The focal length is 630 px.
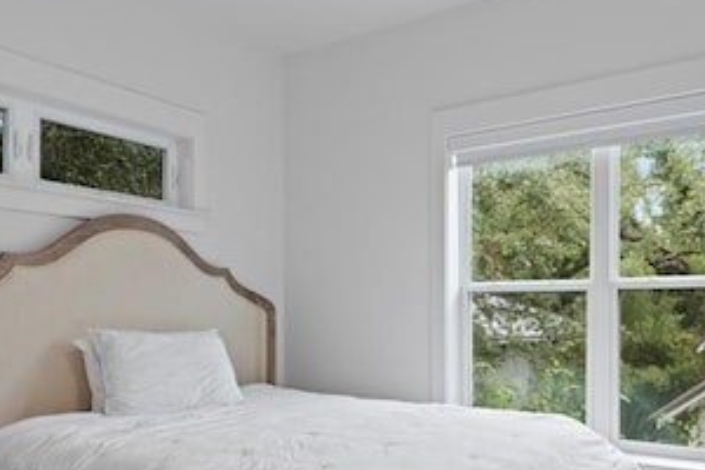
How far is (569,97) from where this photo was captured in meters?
2.88

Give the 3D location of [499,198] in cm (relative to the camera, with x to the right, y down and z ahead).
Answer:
(77, -18, 325)

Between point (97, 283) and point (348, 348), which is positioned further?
point (348, 348)

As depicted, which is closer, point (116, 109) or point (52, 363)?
point (52, 363)

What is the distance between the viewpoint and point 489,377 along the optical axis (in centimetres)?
316

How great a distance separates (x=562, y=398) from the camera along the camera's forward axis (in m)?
2.89

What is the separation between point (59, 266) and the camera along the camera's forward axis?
281cm

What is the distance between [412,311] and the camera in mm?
3328

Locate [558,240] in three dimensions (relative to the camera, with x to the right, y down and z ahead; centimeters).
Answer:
(102, 4, 302)

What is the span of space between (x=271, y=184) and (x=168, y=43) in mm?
915

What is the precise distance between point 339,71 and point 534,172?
4.37 feet

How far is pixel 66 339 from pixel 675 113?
272 cm

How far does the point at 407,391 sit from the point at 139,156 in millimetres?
1825

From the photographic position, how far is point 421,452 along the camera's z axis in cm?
177

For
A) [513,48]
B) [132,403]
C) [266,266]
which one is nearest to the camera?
[132,403]

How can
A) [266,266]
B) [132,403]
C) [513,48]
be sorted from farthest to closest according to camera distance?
1. [266,266]
2. [513,48]
3. [132,403]

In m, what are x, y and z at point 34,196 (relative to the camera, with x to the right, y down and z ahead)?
(-1.31, -0.14, 2.87)

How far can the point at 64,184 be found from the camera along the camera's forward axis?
304cm

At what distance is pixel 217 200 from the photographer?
3638 mm

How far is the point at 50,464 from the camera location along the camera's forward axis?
198cm

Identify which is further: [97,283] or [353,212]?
[353,212]

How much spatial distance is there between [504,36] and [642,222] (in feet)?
3.71

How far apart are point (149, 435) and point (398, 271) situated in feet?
5.48
